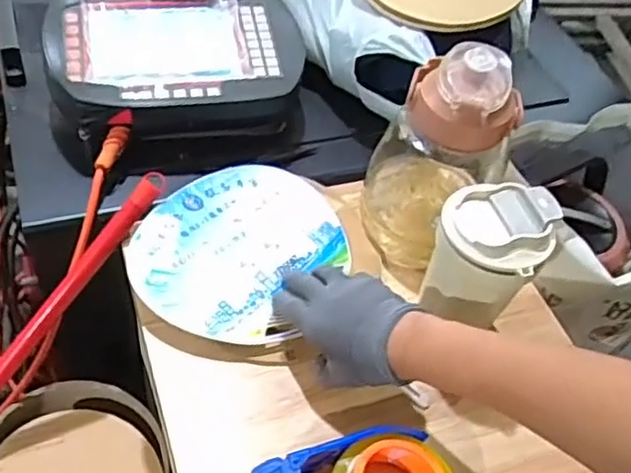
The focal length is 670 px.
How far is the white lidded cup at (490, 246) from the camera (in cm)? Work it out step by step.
Endpoints: (510, 182), (473, 326)
Physical span ≈ 12.9 cm
Span in the image = √((510 − 473)² + (326 − 182)²) = 149 px
Distance from the camera = focal length × physical span ÷ span in the image = 670 × 12.9 ÷ 149 = 58.0 cm
